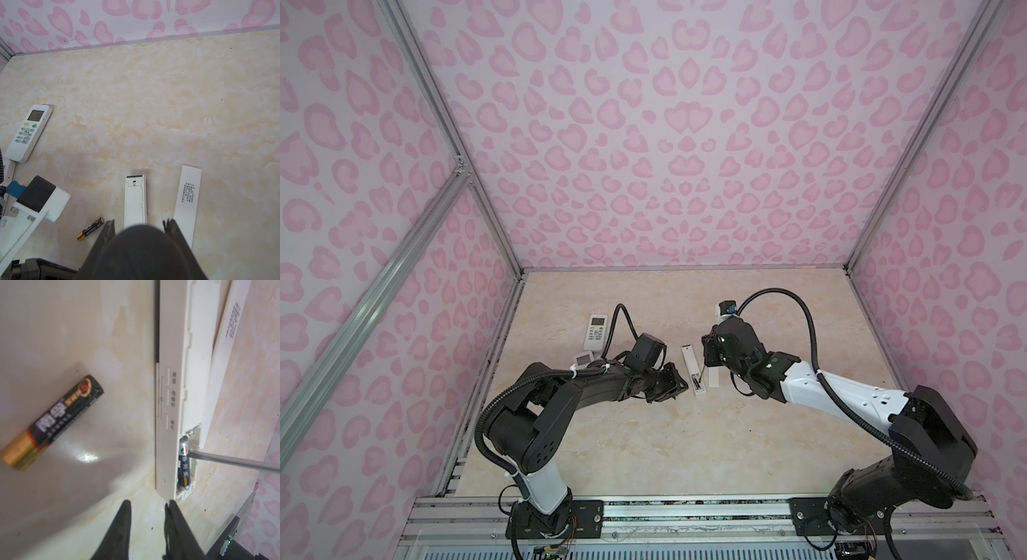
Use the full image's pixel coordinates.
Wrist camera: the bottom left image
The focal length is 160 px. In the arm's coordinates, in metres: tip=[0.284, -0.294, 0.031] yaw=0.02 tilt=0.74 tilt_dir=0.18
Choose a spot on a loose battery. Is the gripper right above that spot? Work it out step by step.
Loose battery: at (53, 423)
Where the gripper would land: (124, 488)
Error right in the picture ≈ -0.036 m
Error up in the picture ≈ 0.059 m
Picture right, in the arm's axes = (cos(yaw), sin(yaw)) = (cos(0.02), sin(0.02)) = (1.000, 0.020)
Picture up, in the arm's axes = (-sin(yaw), cos(yaw)) = (-0.020, 1.000)
Move = error right × picture right + error up × picture up = -0.036 × (1.000, 0.020) + 0.059 × (-0.020, 1.000) = (-0.037, 0.058) m
Goal = tip + move = (0.284, -0.294) + (-0.037, 0.058) = (0.247, -0.236) m
Length of the move = √((-0.037)² + 0.058²) = 0.069 m
Lined up (within 0.02 m)? 0.069 ≥ 0.02, so no
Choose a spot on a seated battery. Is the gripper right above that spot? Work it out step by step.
Seated battery: at (184, 464)
Where the gripper would land: (124, 488)
Error right in the picture ≈ 0.042 m
Error up in the picture ≈ 0.008 m
Picture right, in the arm's axes = (cos(yaw), sin(yaw)) = (cos(0.02), sin(0.02)) = (1.000, 0.020)
Picture up, in the arm's axes = (-sin(yaw), cos(yaw)) = (-0.020, 1.000)
Move = error right × picture right + error up × picture up = 0.042 × (1.000, 0.020) + 0.008 × (-0.020, 1.000) = (0.042, 0.009) m
Goal = tip + move = (0.284, -0.294) + (0.042, 0.009) = (0.326, -0.285) m
Length of the move = √(0.042² + 0.009²) = 0.043 m
Lined up (within 0.02 m)? 0.043 ≥ 0.02, so no
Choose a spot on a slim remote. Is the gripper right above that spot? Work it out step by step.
Slim remote: at (172, 352)
Where the gripper would land: (124, 488)
Error right in the picture ≈ 0.025 m
Error up in the picture ≈ 0.083 m
Picture right, in the arm's axes = (cos(yaw), sin(yaw)) = (cos(0.02), sin(0.02)) = (1.000, 0.020)
Picture up, in the arm's axes = (-sin(yaw), cos(yaw)) = (-0.020, 1.000)
Move = error right × picture right + error up × picture up = 0.025 × (1.000, 0.020) + 0.083 × (-0.020, 1.000) = (0.023, 0.084) m
Goal = tip + move = (0.284, -0.294) + (0.023, 0.084) = (0.307, -0.210) m
Length of the move = √(0.023² + 0.084²) = 0.087 m
Lined up (within 0.02 m)? 0.087 ≥ 0.02, so no
